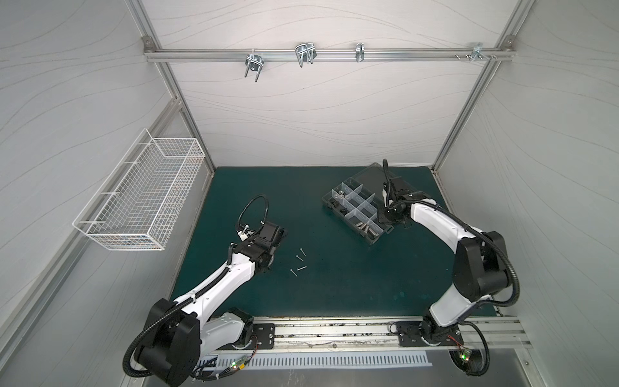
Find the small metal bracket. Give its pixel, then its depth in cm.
(360, 56), 80.3 cm
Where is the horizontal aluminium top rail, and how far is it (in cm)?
(295, 54), 69.1 cm
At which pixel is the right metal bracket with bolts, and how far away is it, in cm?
(477, 52), 78.6 cm
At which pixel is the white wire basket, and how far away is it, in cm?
(140, 206), 69.7 cm
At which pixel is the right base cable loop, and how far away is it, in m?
(470, 361), 0.733 m
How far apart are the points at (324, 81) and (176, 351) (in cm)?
91.3
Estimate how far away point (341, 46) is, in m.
0.833
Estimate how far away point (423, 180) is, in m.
1.210
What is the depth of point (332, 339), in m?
0.746
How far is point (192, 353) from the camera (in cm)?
41.8
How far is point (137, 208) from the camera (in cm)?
69.1
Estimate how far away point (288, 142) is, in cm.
115.3
